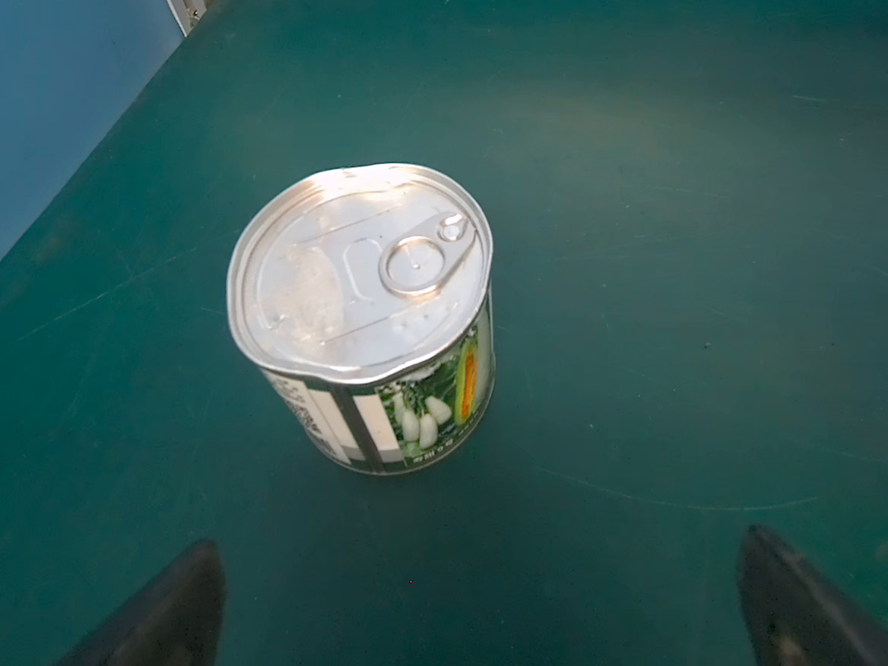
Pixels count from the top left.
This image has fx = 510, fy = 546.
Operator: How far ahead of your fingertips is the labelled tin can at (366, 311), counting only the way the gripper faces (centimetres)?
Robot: 5.6 cm forward.
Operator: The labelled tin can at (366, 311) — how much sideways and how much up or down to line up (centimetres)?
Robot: It needs 2.8 cm left and 1.6 cm up.
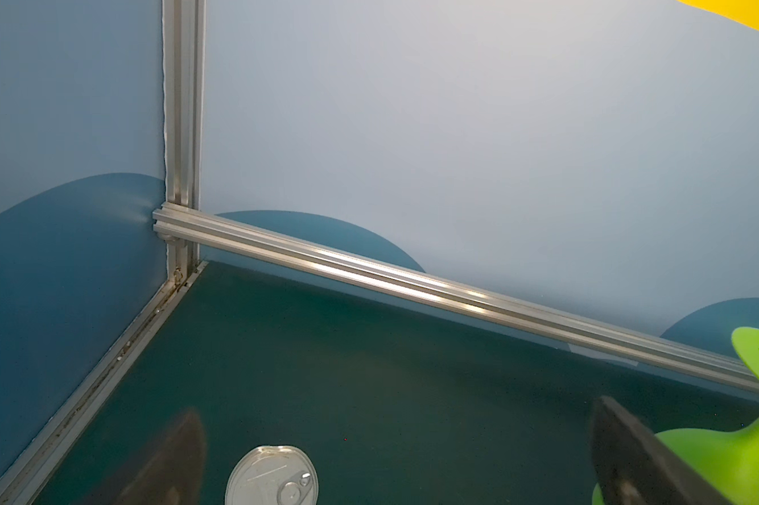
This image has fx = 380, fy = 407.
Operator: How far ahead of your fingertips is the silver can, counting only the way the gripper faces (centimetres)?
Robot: 13.1 cm forward.
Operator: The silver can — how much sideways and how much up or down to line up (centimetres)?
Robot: It needs 9.8 cm left and 24.7 cm down.
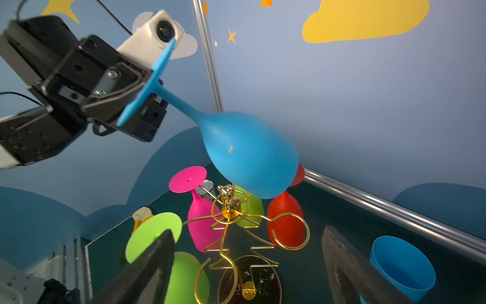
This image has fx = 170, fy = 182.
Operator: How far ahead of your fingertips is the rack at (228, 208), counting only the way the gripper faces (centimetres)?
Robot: 14.4 cm forward.
